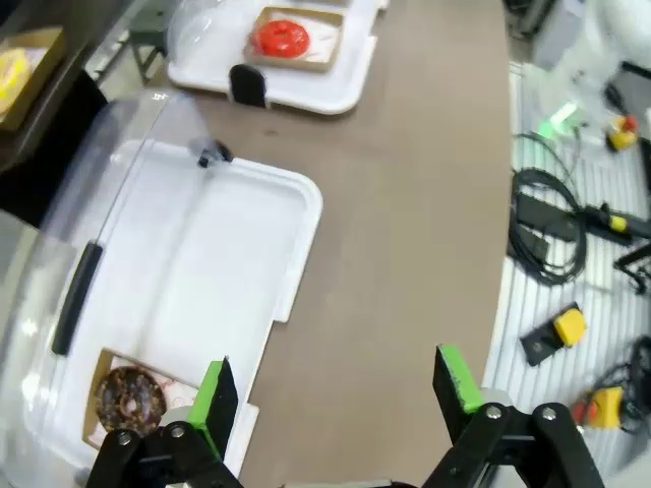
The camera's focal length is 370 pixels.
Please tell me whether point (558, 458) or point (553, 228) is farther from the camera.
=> The more distant is point (553, 228).
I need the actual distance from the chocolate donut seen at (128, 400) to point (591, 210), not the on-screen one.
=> It comes to 86.7 centimetres.
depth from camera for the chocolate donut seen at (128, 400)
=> Estimated at 34.9 centimetres.
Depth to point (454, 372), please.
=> It's about 11.5 centimetres away.
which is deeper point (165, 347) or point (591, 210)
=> I think point (591, 210).
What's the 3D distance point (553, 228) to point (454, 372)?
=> It comes to 65.3 centimetres.
